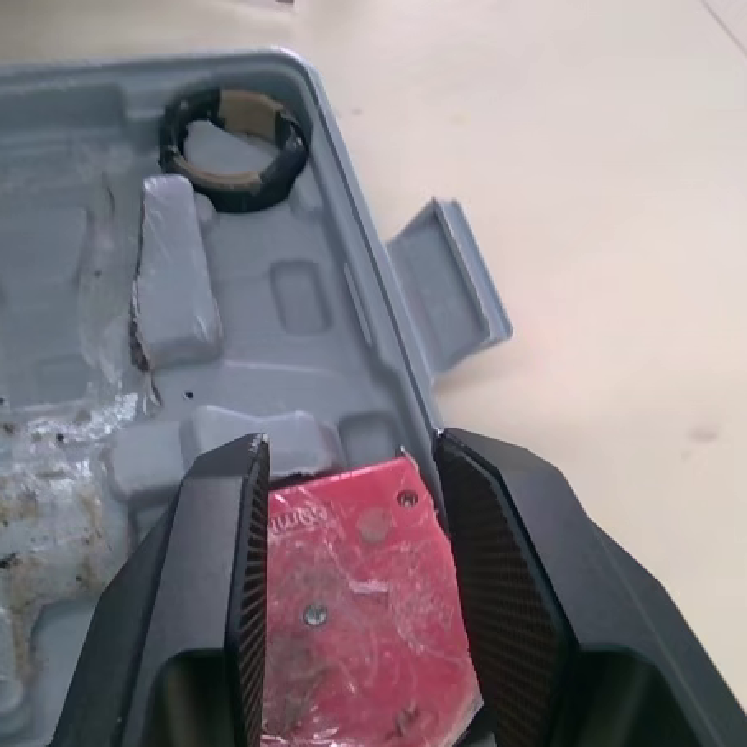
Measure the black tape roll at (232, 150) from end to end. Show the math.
Actual span ≈ 4.2 cm
Edges: (160, 150), (306, 150)
Apparent span = 306 - 160 = 146 px
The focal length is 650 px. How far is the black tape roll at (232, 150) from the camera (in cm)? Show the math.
Distance = focal length * actual span / apparent span = 650 * 4.2 / 146 = 18.7 cm
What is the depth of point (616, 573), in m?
0.064
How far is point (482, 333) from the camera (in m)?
0.147
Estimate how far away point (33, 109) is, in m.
0.187
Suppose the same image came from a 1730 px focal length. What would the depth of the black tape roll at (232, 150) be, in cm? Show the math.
Distance = focal length * actual span / apparent span = 1730 * 4.2 / 146 = 49.8 cm
